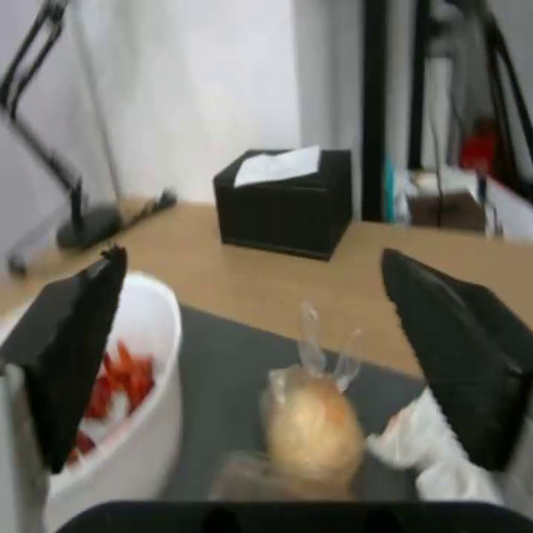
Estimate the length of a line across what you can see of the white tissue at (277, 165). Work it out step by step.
Actual size ≈ 13.0 cm
Edge pixels: (238, 172), (319, 159)
Apparent size = √((319 - 238)² + (172 - 159)²) = 82 px
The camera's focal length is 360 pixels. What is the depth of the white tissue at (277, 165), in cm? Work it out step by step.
Depth = focal length · actual size / apparent size = 360 · 13.0 / 82 = 57.1 cm
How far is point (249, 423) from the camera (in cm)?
36.0
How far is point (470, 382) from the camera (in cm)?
8.9
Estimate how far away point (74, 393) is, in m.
0.094
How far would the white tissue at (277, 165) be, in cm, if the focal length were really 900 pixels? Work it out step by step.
Depth = focal length · actual size / apparent size = 900 · 13.0 / 82 = 142.7 cm
